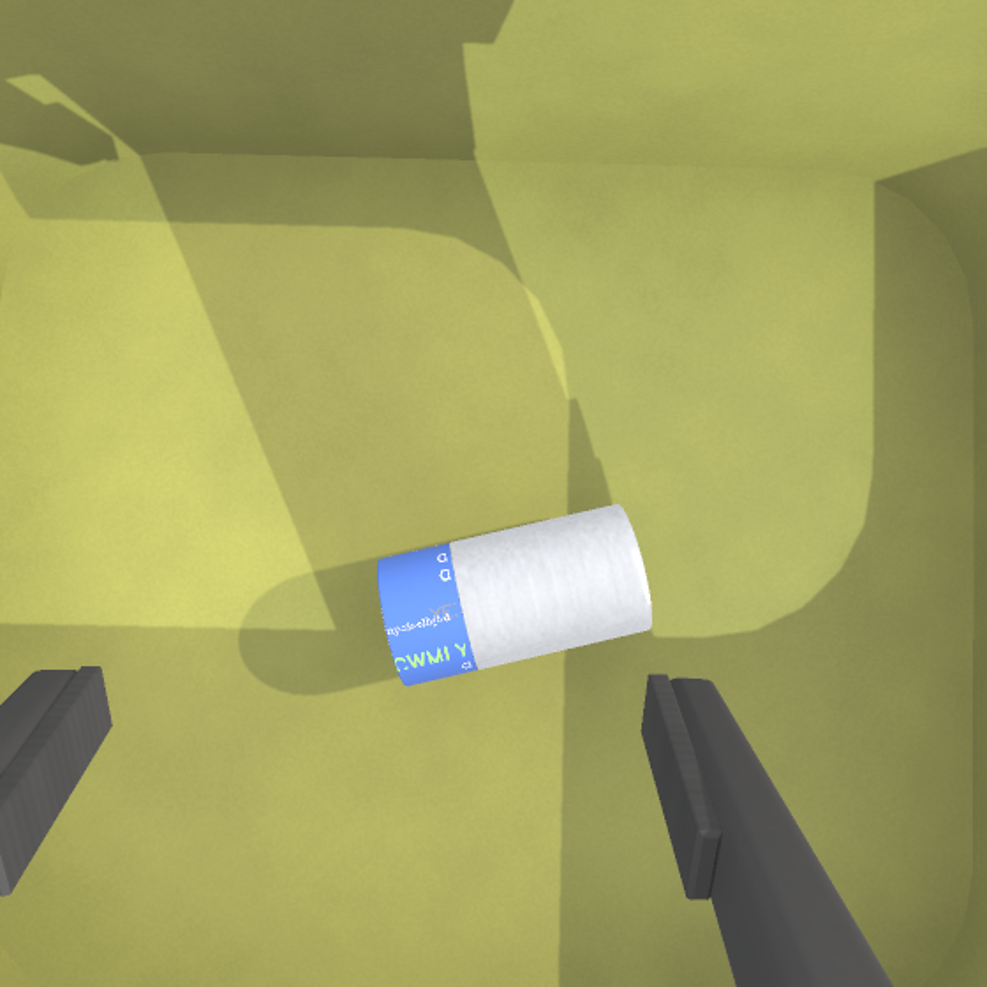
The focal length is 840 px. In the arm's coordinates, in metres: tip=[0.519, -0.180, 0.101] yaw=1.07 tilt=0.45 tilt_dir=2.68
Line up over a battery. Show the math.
Battery: pixel (513, 594)
Going straight down, the gripper lands at: (417, 634)
Offset right in the picture ≈ 0.018 m
Offset up in the picture ≈ 0.007 m
Picture right, in the arm's axes = (cos(yaw), sin(yaw)) = (cos(1.07), sin(1.07)) = (0.480, 0.877)
Picture up, in the arm's axes = (-sin(yaw), cos(yaw)) = (-0.877, 0.480)
Move = offset right * picture right + offset up * picture up = 0.018 * (0.480, 0.877) + 0.007 * (-0.877, 0.480) = (0.003, 0.019) m
Target = tip + move = (0.519, -0.180) + (0.003, 0.019) = (0.522, -0.161) m
Length of the move = sqrt(0.003^2 + 0.019^2) = 0.019 m
Already lined up (within 0.02 m)? 0.019 < 0.02, so yes
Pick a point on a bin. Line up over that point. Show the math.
Bin: pixel (464, 360)
Going straight down, the gripper lands at: (417, 634)
Offset right in the picture ≈ 0.007 m
Offset up in the picture ≈ 0.056 m
Picture right, in the arm's axes = (cos(yaw), sin(yaw)) = (cos(1.07), sin(1.07)) = (0.480, 0.877)
Picture up, in the arm's axes = (-sin(yaw), cos(yaw)) = (-0.877, 0.480)
Move = offset right * picture right + offset up * picture up = 0.007 * (0.480, 0.877) + 0.056 * (-0.877, 0.480) = (-0.046, 0.033) m
Target = tip + move = (0.519, -0.180) + (-0.046, 0.033) = (0.473, -0.147) m
Length of the move = sqrt((-0.046)^2 + 0.033^2) = 0.057 m
Already lined up (within 0.02 m)? 0.057 >= 0.02, so no
